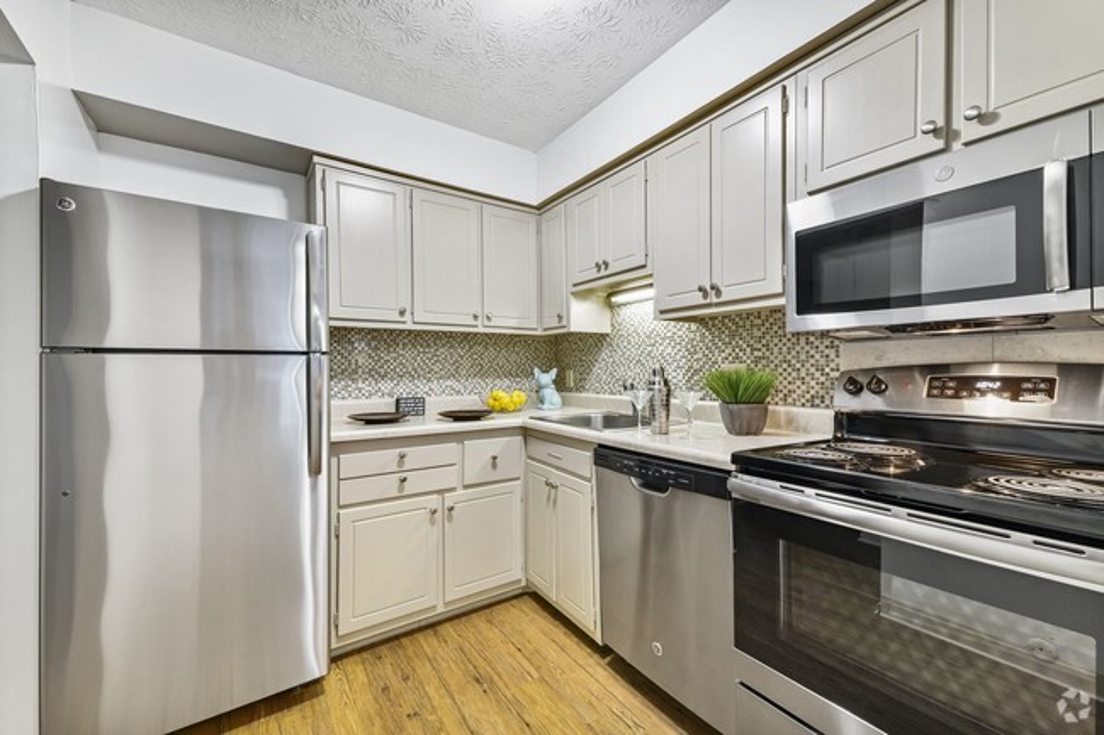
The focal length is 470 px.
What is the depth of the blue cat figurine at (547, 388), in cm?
304.9
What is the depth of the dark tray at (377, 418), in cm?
235.5
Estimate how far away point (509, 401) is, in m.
2.897
